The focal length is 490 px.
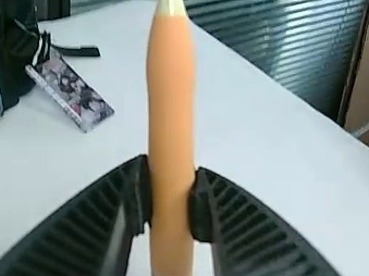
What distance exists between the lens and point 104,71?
24.91 inches

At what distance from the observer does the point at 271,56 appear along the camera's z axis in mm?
1149

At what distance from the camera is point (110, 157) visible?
1.680 ft

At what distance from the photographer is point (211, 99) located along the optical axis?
1.998ft

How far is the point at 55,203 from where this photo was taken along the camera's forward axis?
0.458 metres

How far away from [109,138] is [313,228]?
23.0 cm

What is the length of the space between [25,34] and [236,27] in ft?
1.970

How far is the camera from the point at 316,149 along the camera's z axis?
1.824ft

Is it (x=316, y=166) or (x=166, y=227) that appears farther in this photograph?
(x=316, y=166)

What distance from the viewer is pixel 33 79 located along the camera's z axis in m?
0.569

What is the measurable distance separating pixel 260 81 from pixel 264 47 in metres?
0.491

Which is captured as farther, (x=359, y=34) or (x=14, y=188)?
(x=359, y=34)

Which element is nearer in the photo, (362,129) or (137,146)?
(137,146)

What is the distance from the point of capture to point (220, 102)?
607 mm

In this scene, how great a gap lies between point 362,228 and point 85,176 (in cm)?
27.2

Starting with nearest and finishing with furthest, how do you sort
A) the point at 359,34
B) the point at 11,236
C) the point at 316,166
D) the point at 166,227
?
1. the point at 166,227
2. the point at 11,236
3. the point at 316,166
4. the point at 359,34

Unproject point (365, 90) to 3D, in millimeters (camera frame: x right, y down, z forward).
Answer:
(455, -119, 1221)

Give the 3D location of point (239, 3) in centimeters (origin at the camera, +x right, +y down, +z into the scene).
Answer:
(11.5, -27.8, 99.2)

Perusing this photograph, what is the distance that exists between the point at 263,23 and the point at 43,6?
1.715 feet

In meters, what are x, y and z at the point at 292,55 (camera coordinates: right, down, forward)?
(0.267, -0.203, 1.197)

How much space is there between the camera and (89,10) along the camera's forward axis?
2.591ft

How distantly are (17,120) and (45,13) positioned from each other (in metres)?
0.244

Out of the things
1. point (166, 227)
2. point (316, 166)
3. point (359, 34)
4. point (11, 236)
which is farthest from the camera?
point (359, 34)
